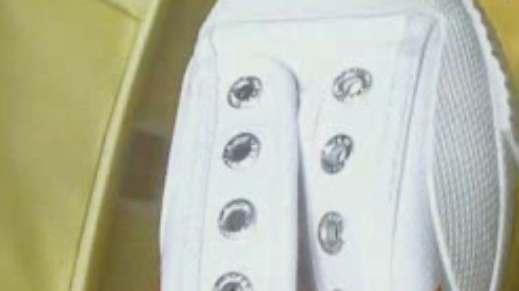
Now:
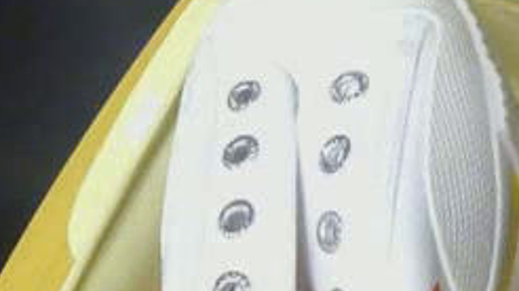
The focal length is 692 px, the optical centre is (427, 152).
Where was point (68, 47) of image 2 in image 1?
out of view
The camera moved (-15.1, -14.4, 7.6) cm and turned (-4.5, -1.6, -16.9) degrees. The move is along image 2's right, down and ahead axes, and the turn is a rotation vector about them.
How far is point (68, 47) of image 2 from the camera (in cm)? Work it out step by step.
Same point in image 1: out of view, so can't triangulate
Depth ~ 84.0 cm
